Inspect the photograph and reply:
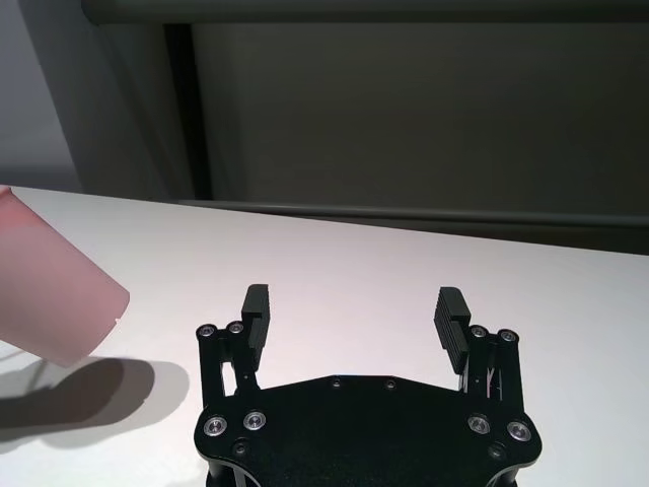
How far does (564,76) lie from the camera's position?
2.613ft

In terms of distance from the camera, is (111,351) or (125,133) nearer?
(111,351)

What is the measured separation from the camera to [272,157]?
0.951 metres

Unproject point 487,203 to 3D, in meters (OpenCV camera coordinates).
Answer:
(0.384, -0.107, 0.955)

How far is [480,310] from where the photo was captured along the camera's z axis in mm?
335

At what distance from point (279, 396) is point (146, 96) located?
2.771 ft

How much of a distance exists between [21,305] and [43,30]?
530 millimetres

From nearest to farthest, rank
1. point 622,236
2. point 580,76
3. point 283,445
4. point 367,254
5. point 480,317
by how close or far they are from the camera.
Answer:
point 283,445 < point 480,317 < point 367,254 < point 580,76 < point 622,236

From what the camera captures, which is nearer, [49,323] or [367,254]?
[49,323]

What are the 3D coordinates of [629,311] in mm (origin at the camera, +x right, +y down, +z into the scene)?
(253, 54, 332)

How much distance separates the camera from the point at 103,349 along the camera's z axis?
0.978ft

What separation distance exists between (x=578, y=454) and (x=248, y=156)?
0.870 metres

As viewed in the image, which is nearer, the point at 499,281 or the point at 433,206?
the point at 499,281

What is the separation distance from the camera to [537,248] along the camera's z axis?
42.3 cm

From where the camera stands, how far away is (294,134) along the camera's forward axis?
91.4 cm

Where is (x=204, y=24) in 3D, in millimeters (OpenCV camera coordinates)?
(-257, -468, 832)

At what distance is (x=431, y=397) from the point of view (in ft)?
0.367

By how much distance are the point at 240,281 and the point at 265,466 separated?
288 millimetres

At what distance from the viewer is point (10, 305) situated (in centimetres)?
18.9

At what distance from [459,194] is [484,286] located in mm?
630

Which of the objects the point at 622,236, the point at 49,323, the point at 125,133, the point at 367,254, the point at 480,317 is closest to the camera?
the point at 49,323

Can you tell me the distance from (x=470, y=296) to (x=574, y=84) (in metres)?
0.695

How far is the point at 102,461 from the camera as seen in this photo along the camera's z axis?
224mm
